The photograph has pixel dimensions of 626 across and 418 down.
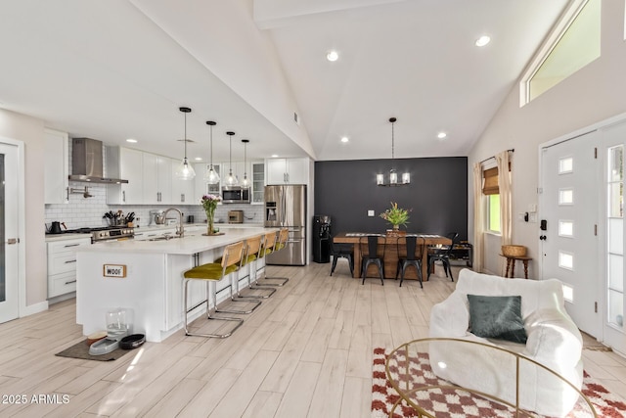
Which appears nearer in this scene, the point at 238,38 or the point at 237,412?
the point at 237,412

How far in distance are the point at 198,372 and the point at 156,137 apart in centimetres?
377

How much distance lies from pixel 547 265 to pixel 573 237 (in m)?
0.62

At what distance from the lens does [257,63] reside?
339 centimetres

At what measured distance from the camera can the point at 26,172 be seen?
3.66 m

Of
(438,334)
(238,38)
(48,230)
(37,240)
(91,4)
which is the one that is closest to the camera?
(91,4)

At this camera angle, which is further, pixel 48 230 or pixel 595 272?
pixel 48 230

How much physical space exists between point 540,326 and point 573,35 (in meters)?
3.63

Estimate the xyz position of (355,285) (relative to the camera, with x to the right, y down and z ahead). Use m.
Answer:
(0.71, 1.27, 4.96)

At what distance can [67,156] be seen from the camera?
4.61 meters

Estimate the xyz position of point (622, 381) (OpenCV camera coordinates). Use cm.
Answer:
(233, 130, 224)

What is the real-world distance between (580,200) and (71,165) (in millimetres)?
6915

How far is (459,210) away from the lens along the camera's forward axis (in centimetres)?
671

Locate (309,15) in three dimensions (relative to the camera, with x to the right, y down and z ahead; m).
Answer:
(-0.04, -2.06, 3.16)

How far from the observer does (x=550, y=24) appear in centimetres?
367

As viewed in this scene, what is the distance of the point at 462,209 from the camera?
22.0 feet

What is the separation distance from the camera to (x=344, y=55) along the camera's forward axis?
13.1 feet

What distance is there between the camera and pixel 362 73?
173 inches

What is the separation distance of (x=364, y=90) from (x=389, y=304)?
3268 mm

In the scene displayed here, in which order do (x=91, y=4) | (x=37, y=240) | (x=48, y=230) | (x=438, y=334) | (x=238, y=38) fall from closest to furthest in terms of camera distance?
(x=91, y=4) → (x=438, y=334) → (x=238, y=38) → (x=37, y=240) → (x=48, y=230)

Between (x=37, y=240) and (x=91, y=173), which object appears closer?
(x=37, y=240)

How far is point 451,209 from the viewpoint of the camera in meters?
6.74

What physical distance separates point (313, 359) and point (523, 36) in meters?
4.59
